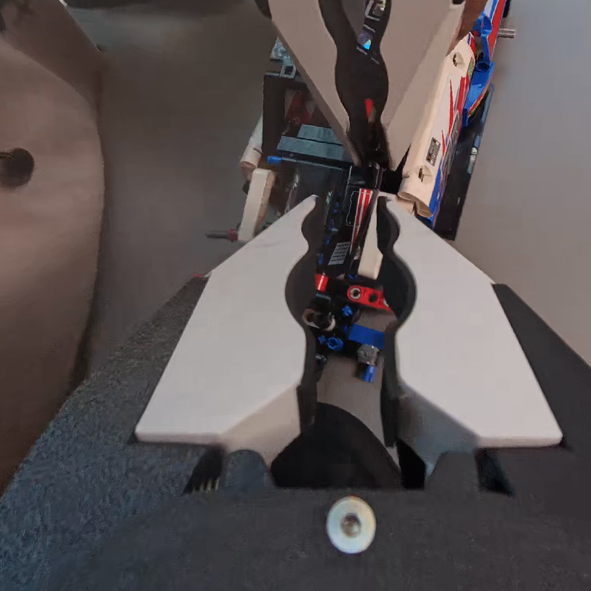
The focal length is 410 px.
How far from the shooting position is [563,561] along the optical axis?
0.156 feet

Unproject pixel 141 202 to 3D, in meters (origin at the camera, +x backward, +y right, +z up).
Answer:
(-0.277, -0.098, 0.064)

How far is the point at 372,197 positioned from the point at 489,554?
5.16 inches

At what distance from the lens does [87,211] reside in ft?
0.863

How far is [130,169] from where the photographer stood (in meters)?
0.287

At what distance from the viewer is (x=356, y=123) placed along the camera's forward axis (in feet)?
0.467

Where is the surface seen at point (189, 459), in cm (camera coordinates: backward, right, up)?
(-6.7, -1.5, -2.3)

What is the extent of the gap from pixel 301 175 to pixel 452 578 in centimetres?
16.4

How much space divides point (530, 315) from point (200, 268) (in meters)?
0.200

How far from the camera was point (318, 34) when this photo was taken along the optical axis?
0.403 ft

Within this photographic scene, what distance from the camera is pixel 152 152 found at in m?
0.285

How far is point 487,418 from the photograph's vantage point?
65 mm

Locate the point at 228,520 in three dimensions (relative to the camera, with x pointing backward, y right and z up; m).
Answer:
(-0.056, -0.007, -0.026)

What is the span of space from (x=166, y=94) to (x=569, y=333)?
0.977 ft

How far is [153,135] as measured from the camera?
0.288 metres

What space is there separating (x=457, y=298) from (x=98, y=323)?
0.232 metres

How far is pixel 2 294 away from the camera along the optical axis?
0.214 m
